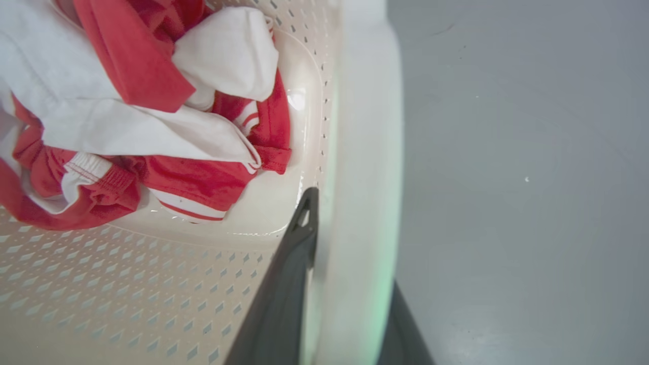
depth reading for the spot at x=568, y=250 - 0.210 meters
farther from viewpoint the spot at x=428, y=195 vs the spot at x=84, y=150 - the spot at x=428, y=195
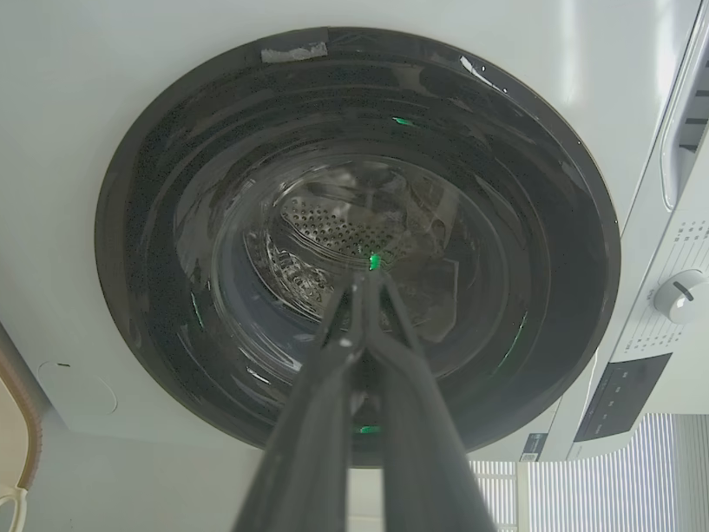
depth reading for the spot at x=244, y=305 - 0.502 meters
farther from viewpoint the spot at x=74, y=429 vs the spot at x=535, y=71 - the spot at x=74, y=429
